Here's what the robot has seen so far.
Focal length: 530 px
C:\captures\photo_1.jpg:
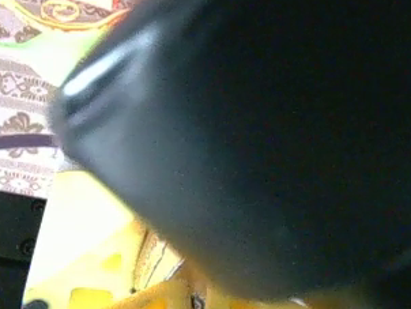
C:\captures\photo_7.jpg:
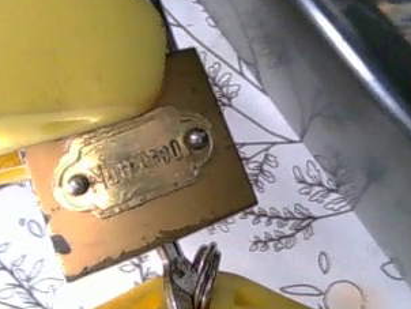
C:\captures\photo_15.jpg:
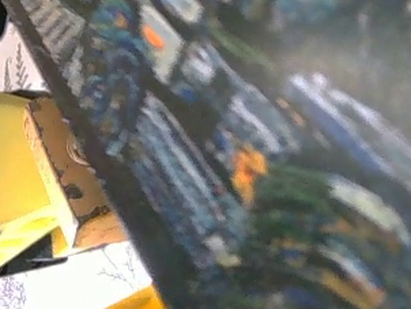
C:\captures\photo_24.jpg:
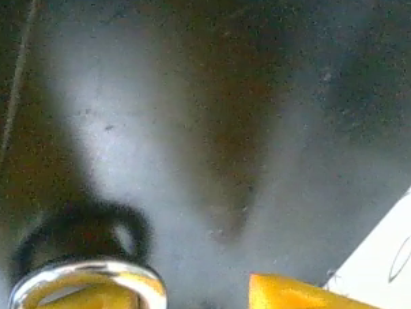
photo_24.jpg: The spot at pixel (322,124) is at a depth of 88 millimeters.
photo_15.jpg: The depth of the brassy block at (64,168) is 130 millimeters.
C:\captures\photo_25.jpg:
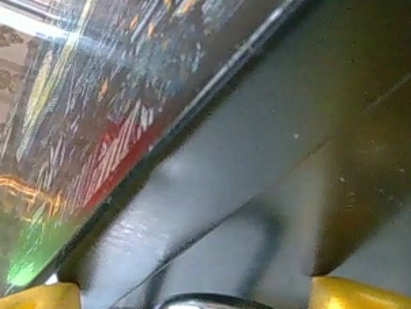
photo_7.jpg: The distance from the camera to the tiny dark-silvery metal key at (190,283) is 85 millimeters.
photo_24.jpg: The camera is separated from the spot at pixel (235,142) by 85 millimeters.
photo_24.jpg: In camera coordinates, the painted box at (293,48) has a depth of 75 millimeters.
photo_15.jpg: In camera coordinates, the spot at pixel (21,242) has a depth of 146 millimeters.
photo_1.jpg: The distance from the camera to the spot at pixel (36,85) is 772 millimeters.
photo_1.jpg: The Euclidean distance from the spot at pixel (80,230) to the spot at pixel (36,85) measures 694 millimeters.
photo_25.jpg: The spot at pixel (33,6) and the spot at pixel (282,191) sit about 808 millimeters from each other.
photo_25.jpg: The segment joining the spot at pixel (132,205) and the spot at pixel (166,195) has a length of 5 millimeters.
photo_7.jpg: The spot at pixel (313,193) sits 131 millimeters from the camera.
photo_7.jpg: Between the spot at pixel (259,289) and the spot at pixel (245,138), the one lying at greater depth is the spot at pixel (245,138).
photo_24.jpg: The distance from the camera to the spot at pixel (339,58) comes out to 79 millimeters.
